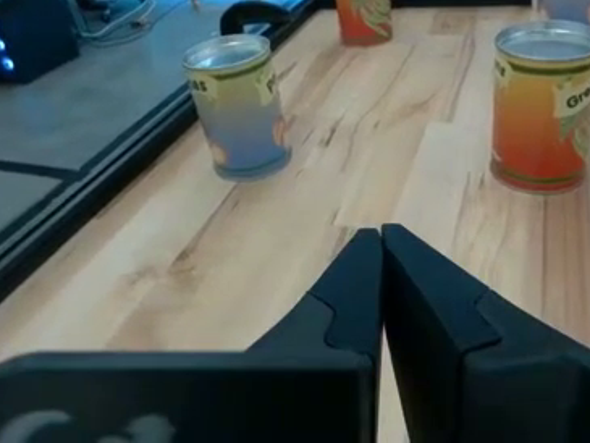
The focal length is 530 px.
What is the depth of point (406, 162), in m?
0.41
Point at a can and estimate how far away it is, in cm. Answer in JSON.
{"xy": [547, 49], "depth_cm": 32.1}
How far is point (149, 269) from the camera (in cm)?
34.6
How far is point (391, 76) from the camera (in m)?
0.55
